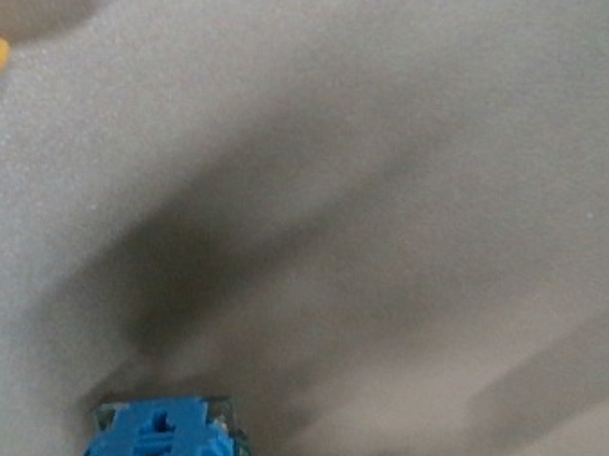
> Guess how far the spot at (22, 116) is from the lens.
13.0 centimeters
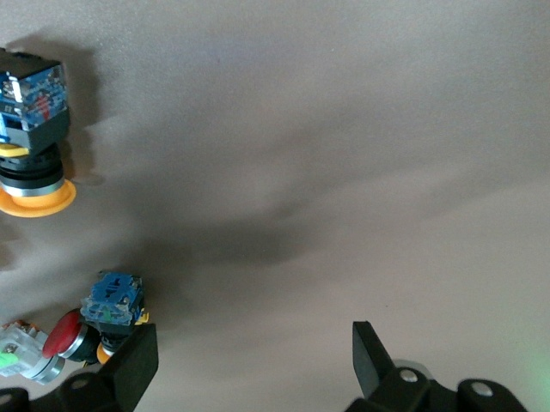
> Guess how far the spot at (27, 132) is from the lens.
15.1 centimeters
